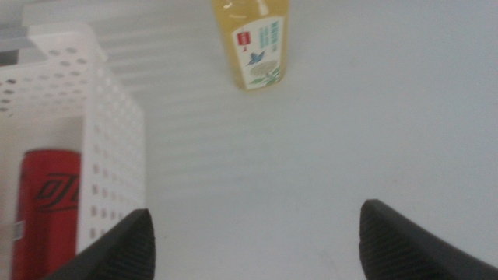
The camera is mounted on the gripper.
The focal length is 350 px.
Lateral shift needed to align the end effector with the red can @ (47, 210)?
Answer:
17.1 cm left
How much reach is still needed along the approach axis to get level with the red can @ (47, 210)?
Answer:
15.3 cm
